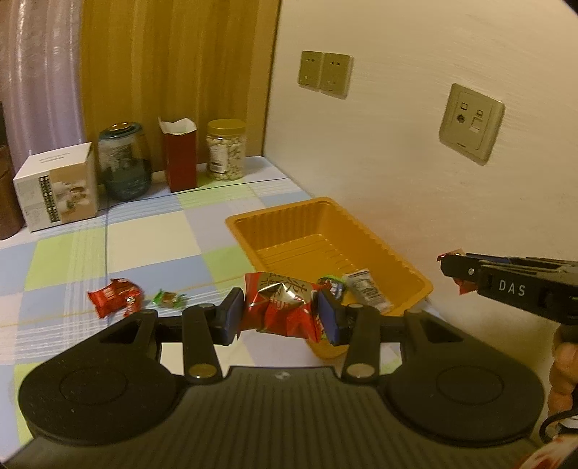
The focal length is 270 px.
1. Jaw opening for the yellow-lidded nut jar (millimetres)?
89 millimetres
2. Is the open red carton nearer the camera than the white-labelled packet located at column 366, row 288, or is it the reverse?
the white-labelled packet
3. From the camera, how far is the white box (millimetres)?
404 millimetres
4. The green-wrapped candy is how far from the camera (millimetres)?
344 millimetres
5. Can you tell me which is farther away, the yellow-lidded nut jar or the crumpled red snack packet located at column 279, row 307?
the yellow-lidded nut jar
